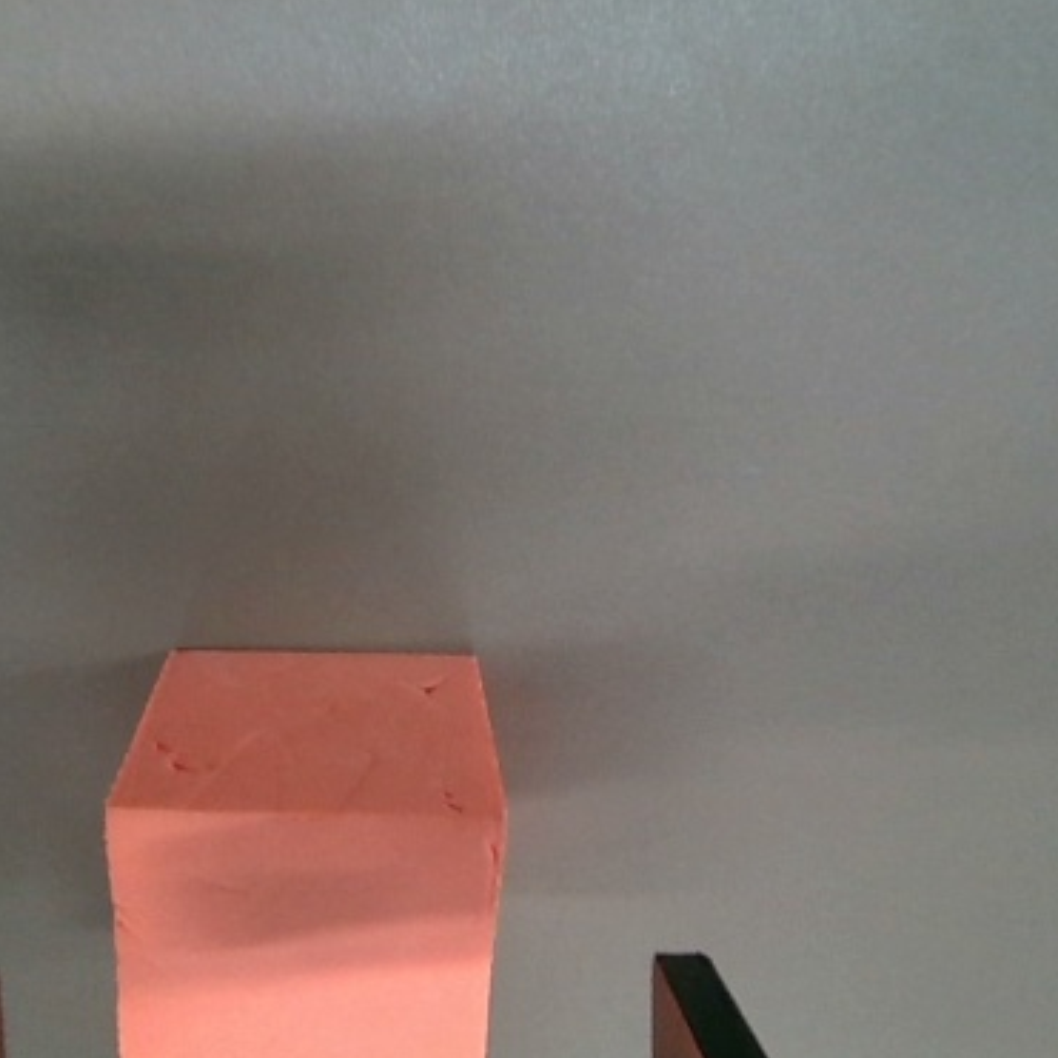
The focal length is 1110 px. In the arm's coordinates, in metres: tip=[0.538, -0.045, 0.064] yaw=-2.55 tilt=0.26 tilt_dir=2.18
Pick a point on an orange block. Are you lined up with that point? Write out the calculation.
Orange block: at (309, 805)
Where the gripper would land: (331, 917)
Gap right in the picture ≈ -0.002 m
Gap up in the picture ≈ 0.018 m
Picture right, in the arm's axes = (cos(yaw), sin(yaw)) = (cos(-2.55), sin(-2.55)) = (-0.830, -0.558)
Picture up, in the arm's axes = (-sin(yaw), cos(yaw)) = (0.558, -0.830)
Move = gap right × picture right + gap up × picture up = -0.002 × (-0.830, -0.558) + 0.018 × (0.558, -0.830) = (0.012, -0.014) m
New position = tip + move = (0.538, -0.045) + (0.012, -0.014) = (0.550, -0.059) m
Length of the move = √(0.012² + (-0.014)²) = 0.018 m
Lined up (within 0.02 m)? 0.018 < 0.02, so yes
